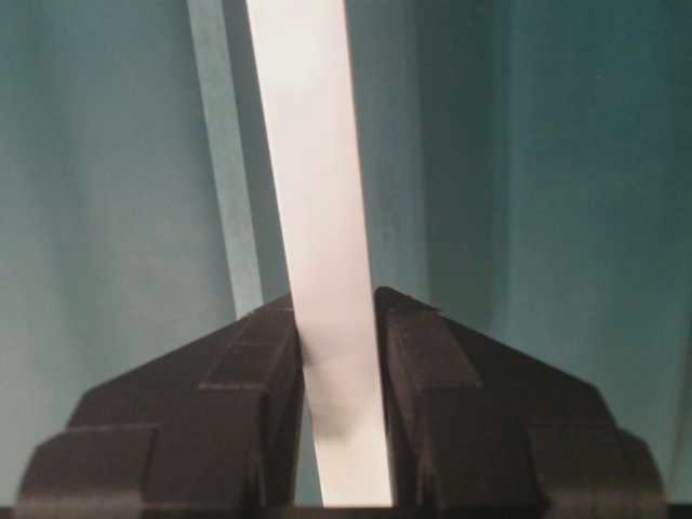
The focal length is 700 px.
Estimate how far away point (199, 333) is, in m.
0.30
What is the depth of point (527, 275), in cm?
28.2
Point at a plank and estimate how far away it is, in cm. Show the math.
Pixel: (307, 142)
Edges: (285, 256), (368, 248)
Apparent size = √((368 − 285)² + (256 − 248)²) = 83 px
Actual size ≈ 1.5 cm
Distance from the camera = focal length × actual size ÷ apparent size = 700 × 1.5 ÷ 83 = 12.7 cm
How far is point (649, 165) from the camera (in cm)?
26.0
